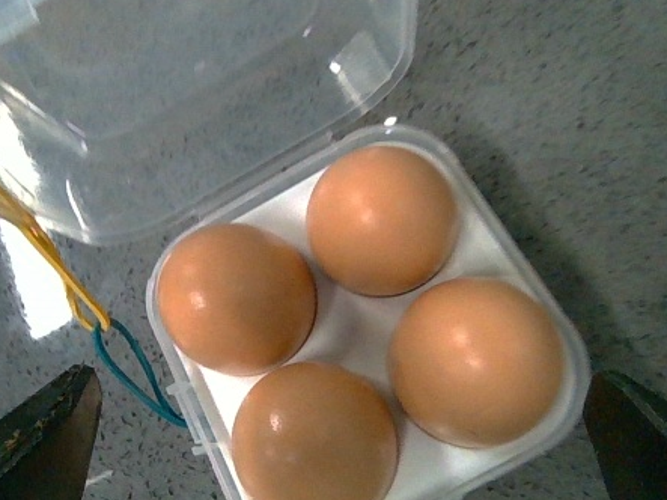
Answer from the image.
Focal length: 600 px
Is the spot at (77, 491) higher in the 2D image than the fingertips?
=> no
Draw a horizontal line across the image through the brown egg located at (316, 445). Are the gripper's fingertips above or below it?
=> above
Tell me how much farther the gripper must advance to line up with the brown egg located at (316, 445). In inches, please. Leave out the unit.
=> 0.7
